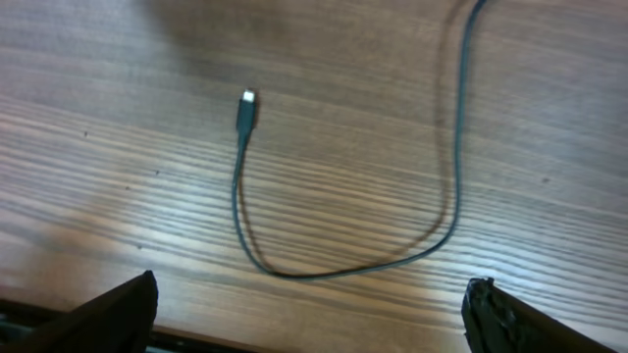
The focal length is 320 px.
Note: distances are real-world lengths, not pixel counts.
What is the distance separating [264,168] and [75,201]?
18.1 centimetres

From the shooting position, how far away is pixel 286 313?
0.308 m

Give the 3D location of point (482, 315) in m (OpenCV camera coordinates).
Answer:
(0.046, 0.038, 0.085)

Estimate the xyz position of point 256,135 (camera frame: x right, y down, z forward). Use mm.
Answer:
(-41, -30, 240)

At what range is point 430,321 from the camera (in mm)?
292

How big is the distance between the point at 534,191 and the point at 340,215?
0.145 metres

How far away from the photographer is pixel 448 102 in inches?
8.47

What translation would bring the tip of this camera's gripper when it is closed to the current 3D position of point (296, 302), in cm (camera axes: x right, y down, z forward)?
(-1.3, 8.5, 20.6)

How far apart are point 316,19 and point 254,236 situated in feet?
0.583

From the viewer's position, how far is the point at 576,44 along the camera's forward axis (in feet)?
0.636

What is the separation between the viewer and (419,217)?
0.825ft

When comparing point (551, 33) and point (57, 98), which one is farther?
point (57, 98)

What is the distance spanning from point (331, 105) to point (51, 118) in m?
0.224

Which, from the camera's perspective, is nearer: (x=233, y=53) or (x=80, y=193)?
(x=233, y=53)

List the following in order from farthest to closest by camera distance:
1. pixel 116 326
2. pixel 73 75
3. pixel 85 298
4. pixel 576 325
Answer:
pixel 85 298
pixel 576 325
pixel 73 75
pixel 116 326

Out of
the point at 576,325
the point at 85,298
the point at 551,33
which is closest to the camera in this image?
the point at 551,33

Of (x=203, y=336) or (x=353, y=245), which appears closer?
(x=353, y=245)

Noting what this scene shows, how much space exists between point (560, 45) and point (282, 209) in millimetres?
219

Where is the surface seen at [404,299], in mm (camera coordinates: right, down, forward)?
(84, 112, 285)

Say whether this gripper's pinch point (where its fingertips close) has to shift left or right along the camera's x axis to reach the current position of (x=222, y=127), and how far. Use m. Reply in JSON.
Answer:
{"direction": "left", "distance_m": 0.067}

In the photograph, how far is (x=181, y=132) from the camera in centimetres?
24.5

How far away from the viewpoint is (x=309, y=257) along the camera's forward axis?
0.913 ft

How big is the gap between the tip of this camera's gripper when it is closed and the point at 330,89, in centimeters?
15.8

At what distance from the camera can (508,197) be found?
0.237 m

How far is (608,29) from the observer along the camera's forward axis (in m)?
0.189

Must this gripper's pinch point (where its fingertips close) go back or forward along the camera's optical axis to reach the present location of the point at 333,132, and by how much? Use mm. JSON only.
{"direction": "forward", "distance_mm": 138}

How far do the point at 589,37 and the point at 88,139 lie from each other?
360mm
